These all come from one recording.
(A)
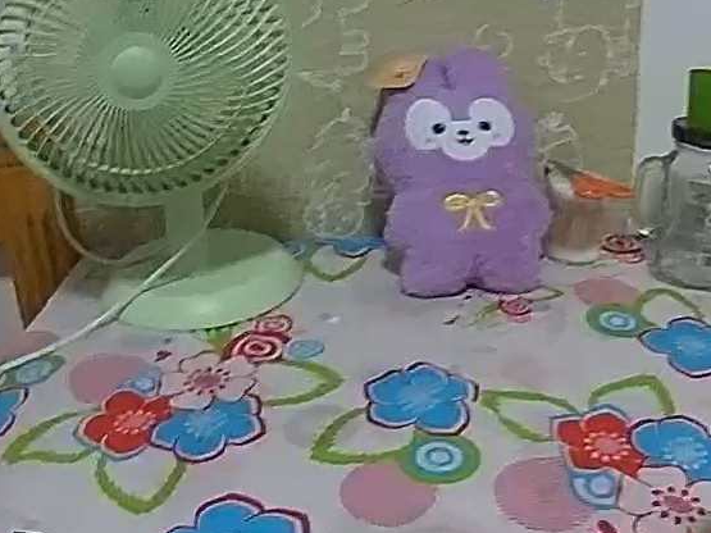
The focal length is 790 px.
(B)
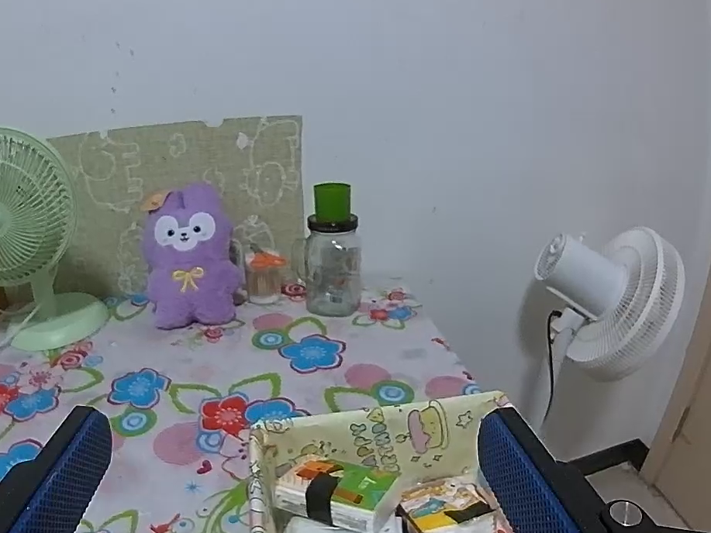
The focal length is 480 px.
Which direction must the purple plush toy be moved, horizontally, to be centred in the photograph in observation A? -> Left
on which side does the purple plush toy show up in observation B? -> Left
